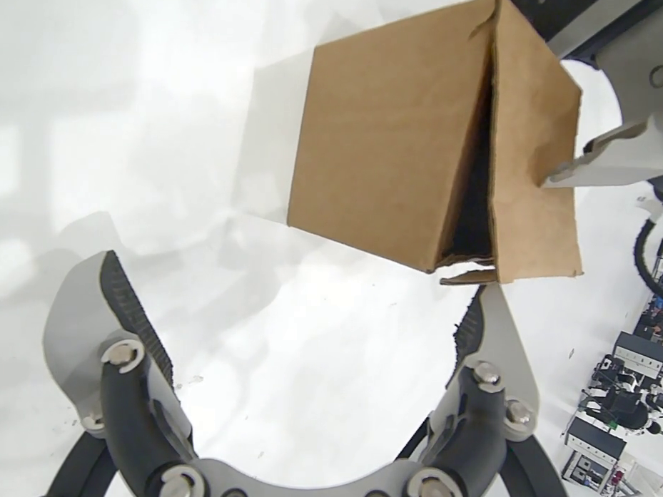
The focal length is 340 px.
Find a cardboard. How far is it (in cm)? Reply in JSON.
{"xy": [435, 123], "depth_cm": 10.3}
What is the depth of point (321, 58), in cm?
14.3
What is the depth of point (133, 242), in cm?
12.6
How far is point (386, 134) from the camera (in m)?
0.117
